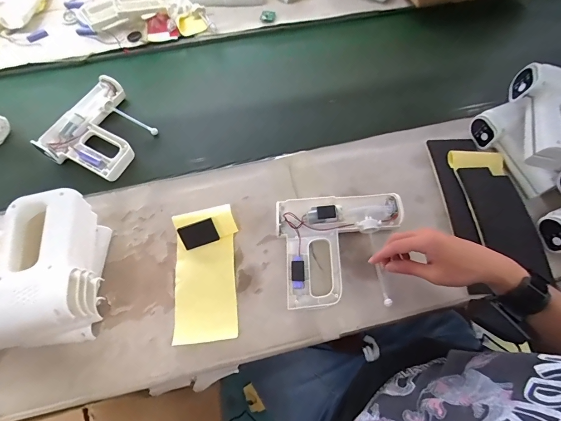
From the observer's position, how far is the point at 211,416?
0.548m

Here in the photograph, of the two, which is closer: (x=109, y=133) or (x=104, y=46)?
(x=109, y=133)

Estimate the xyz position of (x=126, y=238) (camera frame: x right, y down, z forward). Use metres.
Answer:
(-0.271, 0.050, 0.542)

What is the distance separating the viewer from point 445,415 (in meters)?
0.335

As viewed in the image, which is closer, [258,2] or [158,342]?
[158,342]

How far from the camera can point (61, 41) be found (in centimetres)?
78.1

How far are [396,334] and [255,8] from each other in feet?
2.835

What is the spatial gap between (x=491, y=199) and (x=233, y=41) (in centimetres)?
68.4

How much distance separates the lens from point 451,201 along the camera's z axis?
0.560 metres

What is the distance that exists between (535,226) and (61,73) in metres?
1.081

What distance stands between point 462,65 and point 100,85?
0.912 meters

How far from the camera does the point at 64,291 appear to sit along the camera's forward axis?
1.211 ft

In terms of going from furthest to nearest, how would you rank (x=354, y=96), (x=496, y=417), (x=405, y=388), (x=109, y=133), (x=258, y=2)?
(x=258, y=2) > (x=354, y=96) > (x=109, y=133) > (x=405, y=388) > (x=496, y=417)

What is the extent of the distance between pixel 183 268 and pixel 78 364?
20.3cm

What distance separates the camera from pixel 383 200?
539 millimetres

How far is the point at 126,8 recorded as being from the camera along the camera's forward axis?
0.766 metres

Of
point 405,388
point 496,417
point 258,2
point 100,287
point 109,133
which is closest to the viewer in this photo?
point 496,417

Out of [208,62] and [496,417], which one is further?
[208,62]

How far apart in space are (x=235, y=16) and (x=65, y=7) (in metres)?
0.468

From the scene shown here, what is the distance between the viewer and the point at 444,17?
764mm

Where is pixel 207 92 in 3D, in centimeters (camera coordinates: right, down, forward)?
(-19.8, -32.2, 84.0)

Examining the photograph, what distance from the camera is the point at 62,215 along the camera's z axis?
16.74 inches

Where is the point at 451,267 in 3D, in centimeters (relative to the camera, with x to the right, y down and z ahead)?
(21.8, 7.3, 39.2)
